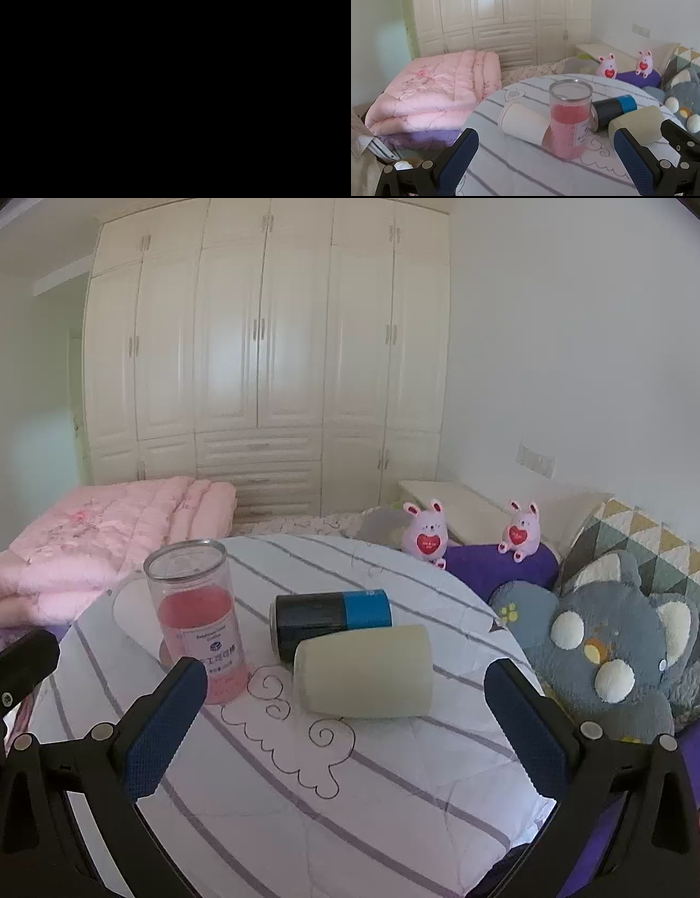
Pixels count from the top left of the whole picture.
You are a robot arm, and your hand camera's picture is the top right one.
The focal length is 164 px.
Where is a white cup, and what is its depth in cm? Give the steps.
Pixel: (522, 122)
Edge pixels: (517, 138), (529, 108)
Size in the image = sqrt((529 - 517)^2 + (138 - 108)^2) = 32 px
Real size: about 6.2 cm
Distance = focal length * real size / size in the image = 164 * 6.2 / 32 = 31.8 cm
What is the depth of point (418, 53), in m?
1.662
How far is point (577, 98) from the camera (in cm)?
22.7
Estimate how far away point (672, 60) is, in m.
0.829
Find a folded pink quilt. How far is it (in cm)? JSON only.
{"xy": [435, 91], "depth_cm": 77.5}
